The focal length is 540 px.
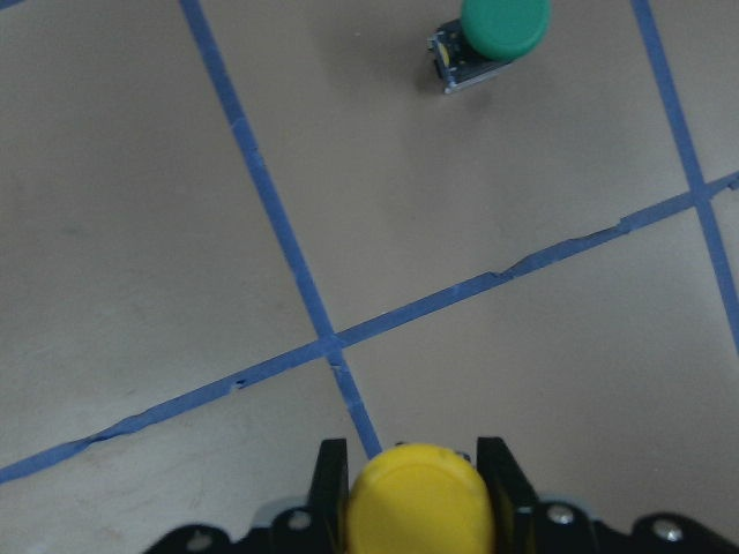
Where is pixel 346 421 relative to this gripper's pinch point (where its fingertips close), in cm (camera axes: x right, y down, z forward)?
(-2.7, 2.9, 16.3)

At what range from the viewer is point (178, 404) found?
1.033 ft

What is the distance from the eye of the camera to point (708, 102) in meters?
0.314

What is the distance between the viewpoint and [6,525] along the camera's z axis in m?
0.317

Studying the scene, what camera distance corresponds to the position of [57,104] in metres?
0.290

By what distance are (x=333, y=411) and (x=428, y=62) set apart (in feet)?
0.686

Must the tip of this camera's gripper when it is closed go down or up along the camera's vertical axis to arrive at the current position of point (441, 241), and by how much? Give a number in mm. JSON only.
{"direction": "up", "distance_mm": 78}

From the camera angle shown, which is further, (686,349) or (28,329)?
(686,349)

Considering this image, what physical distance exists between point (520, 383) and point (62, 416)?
27.1 cm

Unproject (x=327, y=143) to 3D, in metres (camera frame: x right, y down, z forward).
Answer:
(-0.025, -0.075, 0.302)

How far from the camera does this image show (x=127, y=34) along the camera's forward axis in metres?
0.288

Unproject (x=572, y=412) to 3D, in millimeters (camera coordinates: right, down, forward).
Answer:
(124, 84, 332)

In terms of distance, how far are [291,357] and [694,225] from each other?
0.254m

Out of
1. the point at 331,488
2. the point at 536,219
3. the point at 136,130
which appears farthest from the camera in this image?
the point at 536,219

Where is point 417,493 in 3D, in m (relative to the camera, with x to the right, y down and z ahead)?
(0.011, 0.054, 0.134)

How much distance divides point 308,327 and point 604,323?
17.9 centimetres

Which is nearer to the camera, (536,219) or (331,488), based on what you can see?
(331,488)

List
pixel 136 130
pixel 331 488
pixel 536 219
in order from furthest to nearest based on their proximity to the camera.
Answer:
pixel 536 219 → pixel 136 130 → pixel 331 488

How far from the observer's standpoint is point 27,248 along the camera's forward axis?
298mm

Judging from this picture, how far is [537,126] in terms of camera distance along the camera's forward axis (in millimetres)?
309

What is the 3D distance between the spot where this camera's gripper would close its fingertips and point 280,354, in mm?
169

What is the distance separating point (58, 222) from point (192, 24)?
0.131 meters

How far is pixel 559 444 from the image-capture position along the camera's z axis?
334 mm

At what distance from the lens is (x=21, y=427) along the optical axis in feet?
1.018

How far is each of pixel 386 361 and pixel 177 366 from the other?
0.400 ft

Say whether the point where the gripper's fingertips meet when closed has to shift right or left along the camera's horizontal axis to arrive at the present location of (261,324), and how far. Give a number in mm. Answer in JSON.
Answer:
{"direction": "left", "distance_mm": 76}
